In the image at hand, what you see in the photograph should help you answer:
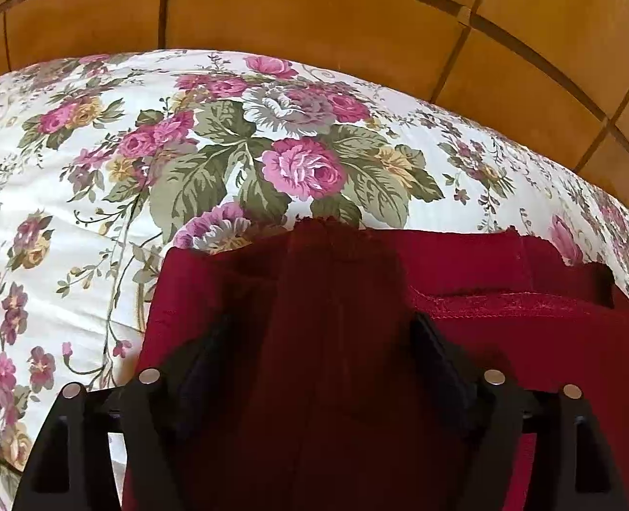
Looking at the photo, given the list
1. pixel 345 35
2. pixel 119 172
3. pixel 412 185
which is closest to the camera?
pixel 119 172

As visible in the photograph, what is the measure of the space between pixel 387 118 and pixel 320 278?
7.48 inches

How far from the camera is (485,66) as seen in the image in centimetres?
30.4

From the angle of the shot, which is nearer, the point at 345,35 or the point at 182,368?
the point at 182,368

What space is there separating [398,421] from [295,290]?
5.7 cm

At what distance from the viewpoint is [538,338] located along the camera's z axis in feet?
0.336

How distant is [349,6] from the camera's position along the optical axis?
0.872 feet

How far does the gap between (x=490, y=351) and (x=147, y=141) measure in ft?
0.721

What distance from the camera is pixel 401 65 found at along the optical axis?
327 mm

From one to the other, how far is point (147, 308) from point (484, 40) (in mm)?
463

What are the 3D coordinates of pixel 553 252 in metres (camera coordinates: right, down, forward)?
(0.173, 0.000, 0.164)

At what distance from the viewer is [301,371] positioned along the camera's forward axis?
0.288 feet

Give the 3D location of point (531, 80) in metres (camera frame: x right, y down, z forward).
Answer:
(0.329, -0.263, 0.301)

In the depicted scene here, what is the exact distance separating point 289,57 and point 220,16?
0.115 metres

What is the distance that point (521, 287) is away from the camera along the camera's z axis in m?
0.139

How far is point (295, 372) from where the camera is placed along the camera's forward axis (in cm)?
8.7

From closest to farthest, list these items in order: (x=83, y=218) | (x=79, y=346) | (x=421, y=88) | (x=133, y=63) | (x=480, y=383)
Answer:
(x=480, y=383) < (x=79, y=346) < (x=83, y=218) < (x=133, y=63) < (x=421, y=88)

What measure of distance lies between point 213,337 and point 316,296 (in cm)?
3.9

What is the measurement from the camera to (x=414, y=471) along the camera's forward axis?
69 mm

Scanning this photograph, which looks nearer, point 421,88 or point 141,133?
point 141,133

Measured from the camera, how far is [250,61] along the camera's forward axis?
0.894 feet

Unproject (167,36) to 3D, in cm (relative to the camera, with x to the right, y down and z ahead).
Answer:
(-20.9, -30.1, 29.2)
